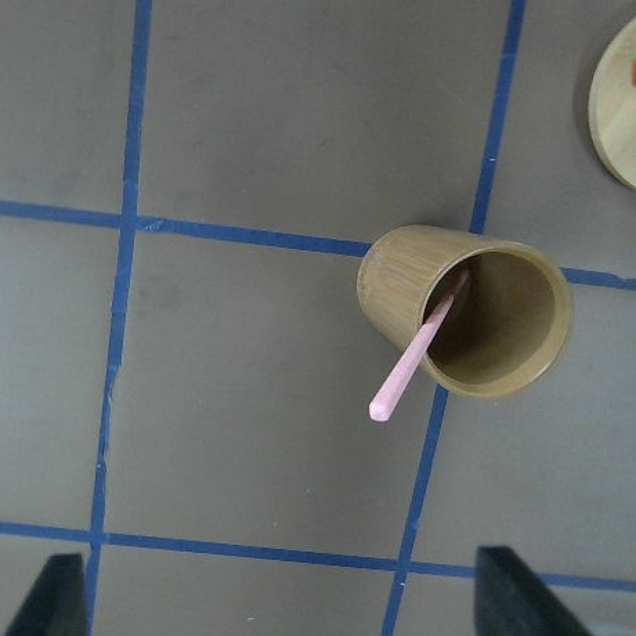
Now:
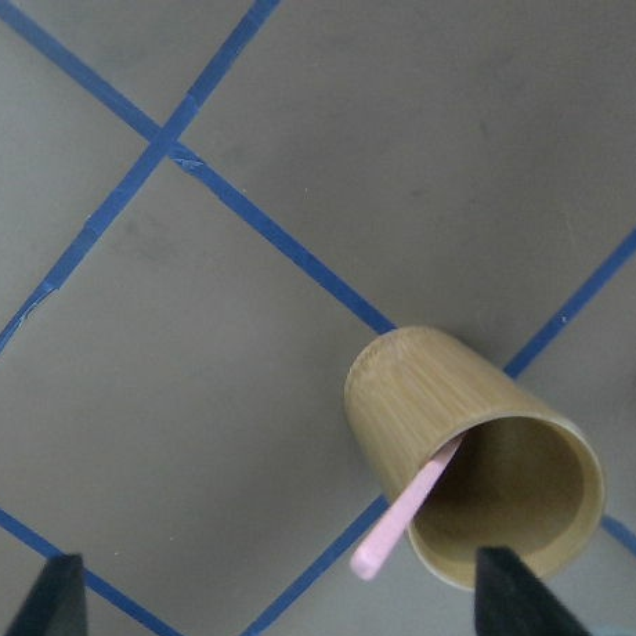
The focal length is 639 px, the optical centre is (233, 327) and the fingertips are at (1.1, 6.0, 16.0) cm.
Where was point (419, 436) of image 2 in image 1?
[409, 313]
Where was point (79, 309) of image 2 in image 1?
[142, 369]
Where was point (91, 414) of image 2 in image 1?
[195, 436]
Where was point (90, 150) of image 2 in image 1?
[83, 258]
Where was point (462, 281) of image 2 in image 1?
[398, 181]
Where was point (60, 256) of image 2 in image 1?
[108, 342]
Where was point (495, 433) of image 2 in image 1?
[484, 273]
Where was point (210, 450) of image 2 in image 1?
[295, 411]
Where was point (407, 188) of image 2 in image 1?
[315, 144]
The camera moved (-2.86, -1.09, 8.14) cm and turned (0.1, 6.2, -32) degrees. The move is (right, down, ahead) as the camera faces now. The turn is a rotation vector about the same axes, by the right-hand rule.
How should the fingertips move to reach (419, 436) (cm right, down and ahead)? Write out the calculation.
In image 1: (409, 313)
Lens distortion: small
Without the rotation = (409, 313) rotated by (-0.1, -6.2, 32) degrees = (321, 389)
Parallax in x = 321 − 419 = -98 px
Pixels from centre = 321 − 233 = 88 px
Depth = (focal length × move right − pixels from centre × move ahead) / parallax = (639 × (-2.86) − 88 × 8.14) / (-98) = (-1827.54 − 716.32) / (-98) = -2543.86 / (-98) = 26.0 cm
Right of the camera = (x − centre x) × depth / focal length = (419 − 233) × 26.0 / 639 = 7.6 cm
Down from the camera = (y − centre y) × depth / focal length = (436 − 327) × 26.0 / 639 = 4.4 cm
From the fingertips = (right, down, depth) − fingertips = (7.6, 4.4, 26.0) − (1.1, 6.0, 16.0) = (6.5, -1.6, 10.0) cm
Between the fingers? no
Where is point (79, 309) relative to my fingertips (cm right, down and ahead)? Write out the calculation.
In image 1: (142, 369)
Lens distortion: small, but there's too little parallax to triangulate reliably
Estimated depth ≈ 36.2 cm
Right of the camera = (x − centre x) × depth / focal length = (79 − 233) × 36.2 / 639 = -8.7 cm
Down from the camera = (y − centre y) × depth / focal length = (309 − 327) × 36.2 / 639 = -1.0 cm
From the fingertips = (right, down, depth) − fingertips = (-8.7, -1.0, 36.2) − (1.1, 6.0, 16.0) = (-9.8, -7.0, 20.2) cm
Between the fingers? no
